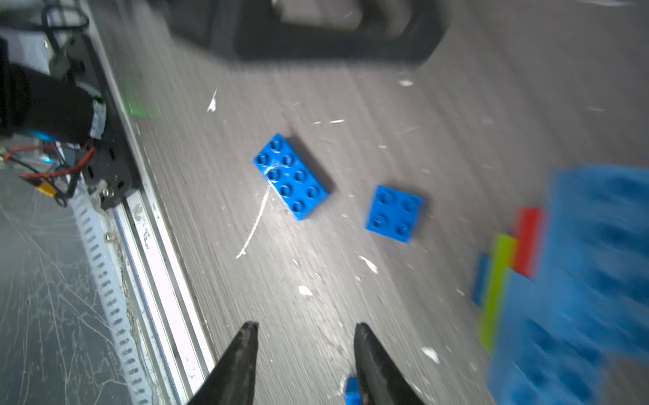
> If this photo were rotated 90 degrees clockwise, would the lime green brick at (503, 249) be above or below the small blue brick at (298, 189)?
Below
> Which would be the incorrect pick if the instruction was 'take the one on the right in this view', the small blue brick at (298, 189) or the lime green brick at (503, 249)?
The small blue brick
